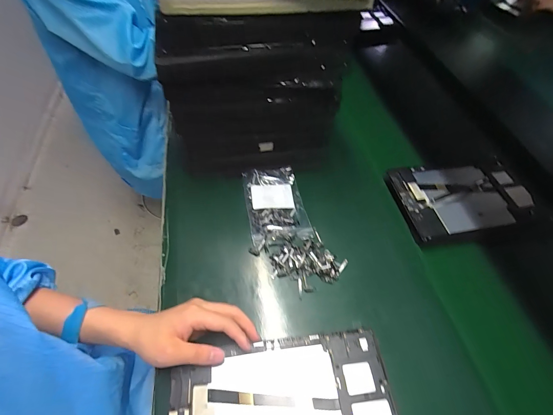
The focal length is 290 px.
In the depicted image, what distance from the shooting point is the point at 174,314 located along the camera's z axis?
333 millimetres

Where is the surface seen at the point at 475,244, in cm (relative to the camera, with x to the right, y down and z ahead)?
(32.3, 5.9, 47.2)

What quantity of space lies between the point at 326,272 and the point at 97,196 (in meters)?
1.346

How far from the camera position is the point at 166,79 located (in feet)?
1.200

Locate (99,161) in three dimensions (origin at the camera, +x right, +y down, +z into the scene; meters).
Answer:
(-0.887, -0.229, 1.452)

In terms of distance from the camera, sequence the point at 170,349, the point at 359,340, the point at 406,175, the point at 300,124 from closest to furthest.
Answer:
the point at 170,349, the point at 359,340, the point at 300,124, the point at 406,175

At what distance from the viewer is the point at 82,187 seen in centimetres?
143.2

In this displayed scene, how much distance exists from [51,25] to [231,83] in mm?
593

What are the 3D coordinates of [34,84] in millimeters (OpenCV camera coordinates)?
(-1079, -546, 1293)

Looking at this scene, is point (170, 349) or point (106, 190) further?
point (106, 190)

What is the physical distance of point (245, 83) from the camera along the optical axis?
14.87 inches

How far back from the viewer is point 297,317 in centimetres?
39.5

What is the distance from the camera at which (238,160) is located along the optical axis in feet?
1.677

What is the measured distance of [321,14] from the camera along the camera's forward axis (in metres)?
0.343

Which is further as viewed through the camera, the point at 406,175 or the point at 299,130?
the point at 406,175

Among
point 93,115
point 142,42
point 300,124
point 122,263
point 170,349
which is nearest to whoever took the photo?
point 170,349

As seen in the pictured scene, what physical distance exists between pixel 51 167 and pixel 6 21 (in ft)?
2.037

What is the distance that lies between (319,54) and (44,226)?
1.511 meters

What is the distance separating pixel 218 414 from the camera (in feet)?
1.012

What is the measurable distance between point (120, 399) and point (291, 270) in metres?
0.255

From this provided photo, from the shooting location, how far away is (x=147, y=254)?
1.273 meters

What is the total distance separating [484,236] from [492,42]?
1.530m

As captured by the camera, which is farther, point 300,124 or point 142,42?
point 142,42
